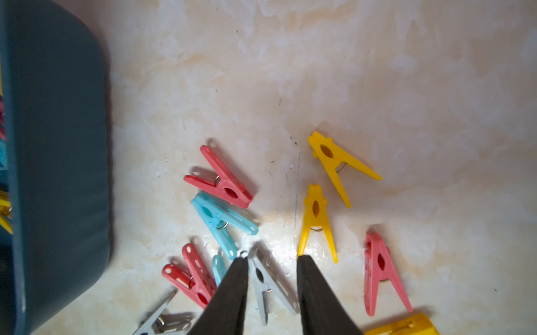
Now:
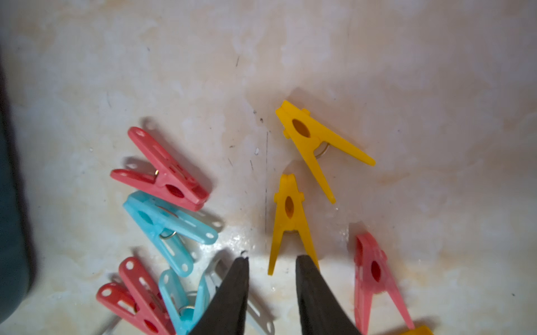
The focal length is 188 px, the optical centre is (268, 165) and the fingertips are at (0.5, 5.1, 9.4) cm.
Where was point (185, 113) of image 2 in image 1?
[239, 136]
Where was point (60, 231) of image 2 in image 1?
[135, 221]
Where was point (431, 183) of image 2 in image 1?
[425, 196]
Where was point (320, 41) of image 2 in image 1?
[341, 89]
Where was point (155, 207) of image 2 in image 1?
[214, 204]
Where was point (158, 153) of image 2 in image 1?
[219, 164]
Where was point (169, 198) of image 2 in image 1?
[226, 198]
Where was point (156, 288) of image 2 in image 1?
[206, 269]
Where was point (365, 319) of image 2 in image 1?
[373, 302]
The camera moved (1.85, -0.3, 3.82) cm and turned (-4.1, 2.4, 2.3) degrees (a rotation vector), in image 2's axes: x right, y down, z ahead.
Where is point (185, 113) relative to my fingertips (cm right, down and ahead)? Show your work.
Match in image 1: (239, 136)
Lens distortion: small
With the camera's turn undone = (239, 136) rotated by (4.1, -2.4, -2.3) degrees = (229, 123)
Parallax in x = 229 - 185 = 44 px
Pixels from centre = 229 - 268 = -39 px
Depth = (focal length * move right - pixels from centre * move ahead) / parallax = (188 * 1.85 - (-39) * 3.82) / 44 = (347.8 - (-148.98)) / 44 = 496.78 / 44 = 11.3 cm
Right of the camera ~ -5.0 cm
Down from the camera ~ -2.9 cm
From the fingertips = (right, down, depth) - fingertips = (-5.0, -2.9, 11.3) - (0.5, 5.1, 9.4) = (-5.5, -8.0, 1.9) cm
Between the fingers? no
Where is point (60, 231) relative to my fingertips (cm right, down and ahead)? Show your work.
Match in image 1: (135, 221)
Lens distortion: small
With the camera's turn undone = (135, 221) rotated by (4.1, -2.4, -2.3) degrees = (128, 214)
Parallax in x = 128 - 60 = 68 px
Pixels from centre = 128 - 268 = -140 px
Depth = (focal length * move right - pixels from centre * move ahead) / parallax = (188 * 1.85 - (-140) * 3.82) / 68 = (347.8 - (-534.8)) / 68 = 882.6 / 68 = 13.0 cm
Right of the camera ~ -14.4 cm
Down from the camera ~ 4.3 cm
From the fingertips = (right, down, depth) - fingertips = (-14.4, 4.3, 13.0) - (0.5, 5.1, 9.4) = (-14.9, -0.8, 3.6) cm
Between the fingers? no
